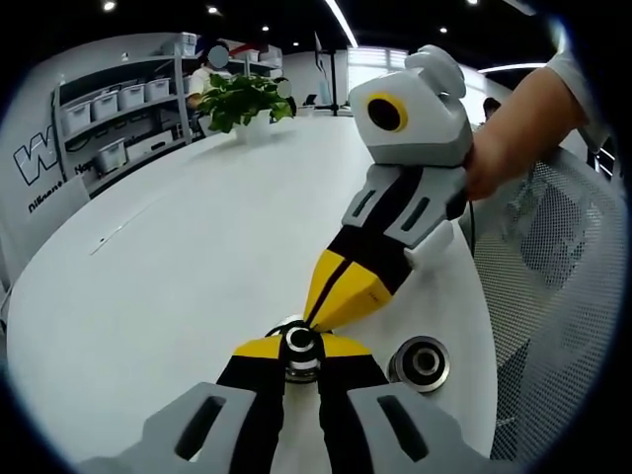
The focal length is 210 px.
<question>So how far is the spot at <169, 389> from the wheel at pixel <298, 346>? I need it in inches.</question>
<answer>About 4.4 in, straight-line.</answer>
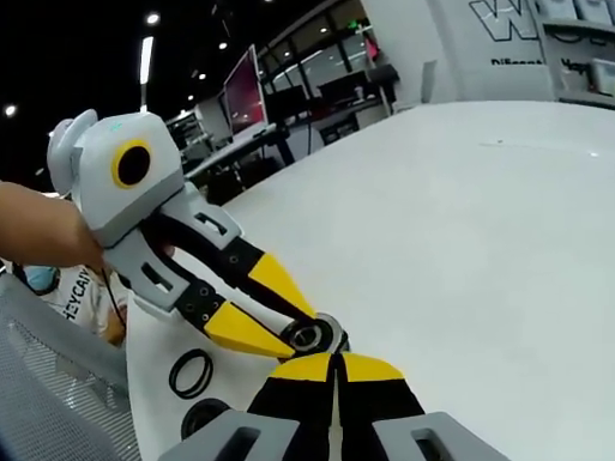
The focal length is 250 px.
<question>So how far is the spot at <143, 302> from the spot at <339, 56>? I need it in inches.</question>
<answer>About 162.2 in, straight-line.</answer>
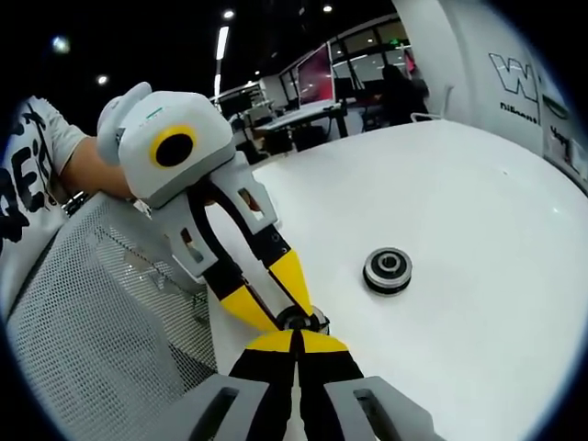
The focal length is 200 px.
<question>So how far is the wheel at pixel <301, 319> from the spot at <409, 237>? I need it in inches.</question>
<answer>About 5.7 in, straight-line.</answer>
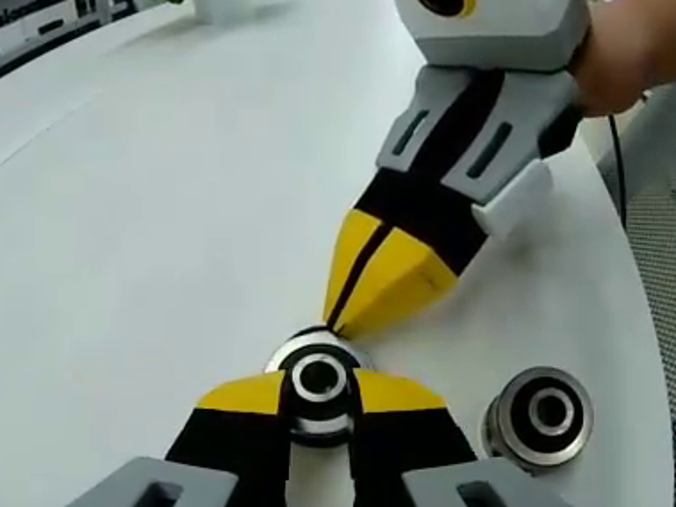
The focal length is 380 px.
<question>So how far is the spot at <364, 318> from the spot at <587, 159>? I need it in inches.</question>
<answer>About 10.2 in, straight-line.</answer>
